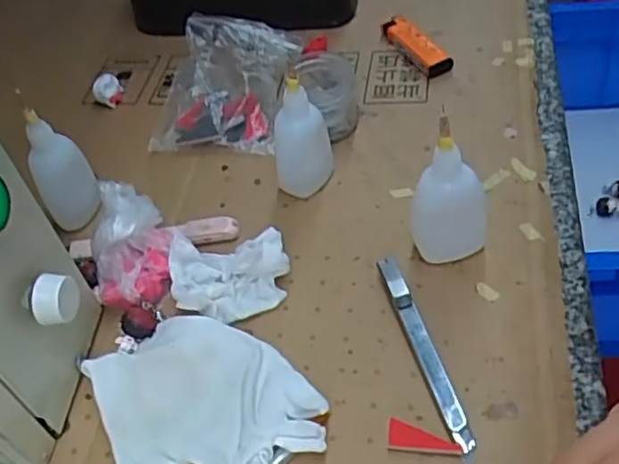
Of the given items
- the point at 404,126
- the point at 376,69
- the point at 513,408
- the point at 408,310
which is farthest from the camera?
the point at 376,69

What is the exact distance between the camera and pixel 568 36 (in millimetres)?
796

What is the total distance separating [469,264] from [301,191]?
0.428 feet

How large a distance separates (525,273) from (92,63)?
0.47m

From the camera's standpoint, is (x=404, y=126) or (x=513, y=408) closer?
(x=513, y=408)

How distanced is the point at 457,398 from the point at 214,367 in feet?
0.44

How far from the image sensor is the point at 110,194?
446 millimetres

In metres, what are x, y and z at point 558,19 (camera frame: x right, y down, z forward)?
(0.285, -0.244, 0.776)

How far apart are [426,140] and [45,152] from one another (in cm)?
26.3

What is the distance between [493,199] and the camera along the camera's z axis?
0.45 metres

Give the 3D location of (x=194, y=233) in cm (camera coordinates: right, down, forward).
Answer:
(-7.8, 0.1, 46.4)

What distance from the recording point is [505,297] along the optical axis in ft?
1.31

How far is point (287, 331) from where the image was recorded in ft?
1.33

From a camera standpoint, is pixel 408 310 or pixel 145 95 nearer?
pixel 408 310

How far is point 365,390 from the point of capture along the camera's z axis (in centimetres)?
37.4

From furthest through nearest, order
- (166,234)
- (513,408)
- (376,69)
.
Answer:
(376,69) → (166,234) → (513,408)

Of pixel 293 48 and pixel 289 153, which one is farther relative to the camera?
pixel 293 48

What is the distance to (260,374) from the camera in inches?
14.90

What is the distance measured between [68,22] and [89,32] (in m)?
0.04

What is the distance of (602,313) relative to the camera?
23.34 inches

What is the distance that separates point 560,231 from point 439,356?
13.4 cm

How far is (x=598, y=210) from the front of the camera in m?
0.75

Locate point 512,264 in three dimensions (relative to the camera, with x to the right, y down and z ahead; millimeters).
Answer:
(124, 20, 414)
